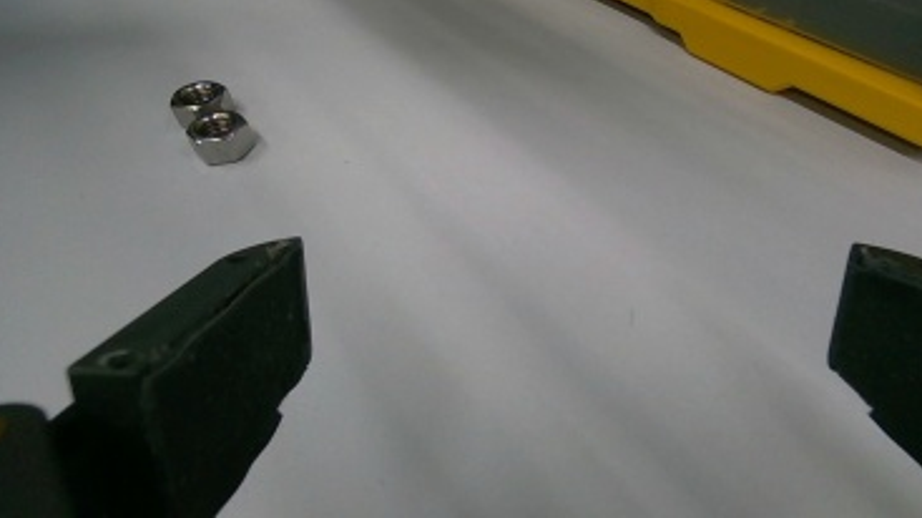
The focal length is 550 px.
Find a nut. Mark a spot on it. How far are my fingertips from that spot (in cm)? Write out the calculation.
Where the fingertips would meet: at (557, 248), depth ≈ 11.2 cm
Nut: at (219, 134), depth ≈ 21.8 cm
Forward = object depth - fingertip depth = 21.8 - 11.2 = 10.6 cm
Right of the fingertips ≈ -12.7 cm
Down from the fingertips ≈ -3.9 cm
Straight-line distance = sqrt(forward^2 + right^2 + down^2) = sqrt(10.6^2 + (-12.7)^2 + (-3.9)^2) = 17.0 cm
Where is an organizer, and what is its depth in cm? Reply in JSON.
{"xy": [865, 8], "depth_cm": 22.4}
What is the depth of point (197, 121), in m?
0.215
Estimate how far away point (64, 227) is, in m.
0.196
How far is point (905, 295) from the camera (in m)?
0.070
